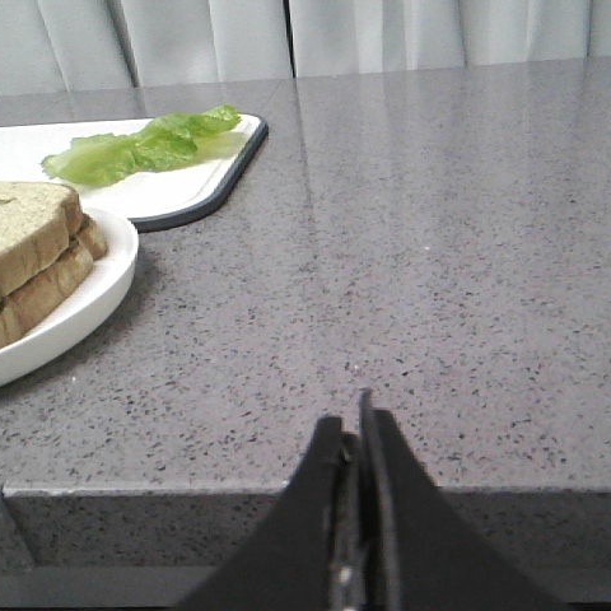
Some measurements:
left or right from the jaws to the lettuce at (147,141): left
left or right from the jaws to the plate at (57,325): left
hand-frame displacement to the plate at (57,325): left 12.0 cm, down 3.2 cm and forward 13.6 cm
